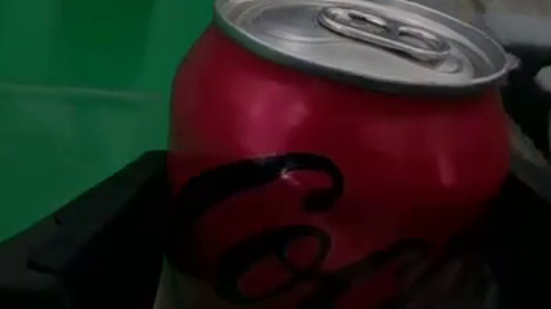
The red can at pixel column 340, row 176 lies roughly 3 cm from the fingertips.
